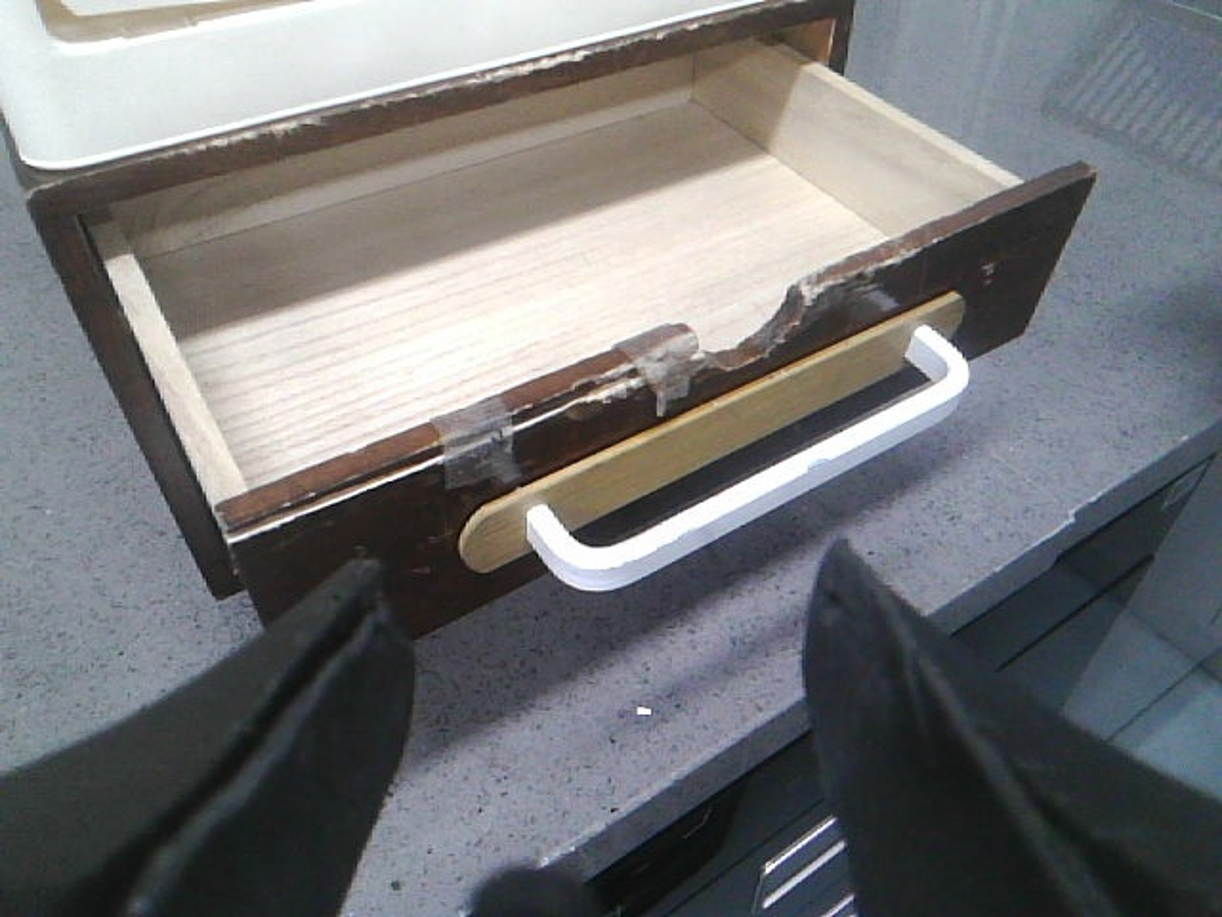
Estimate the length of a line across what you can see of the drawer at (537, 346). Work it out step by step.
Real size ≈ 31.4 cm
Edges: (174, 438), (1079, 209)
Size in pixels = √((1079 - 174)² + (438 - 209)²) = 934 px
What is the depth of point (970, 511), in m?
0.459
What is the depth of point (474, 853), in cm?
34.8
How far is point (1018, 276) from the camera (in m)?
0.351
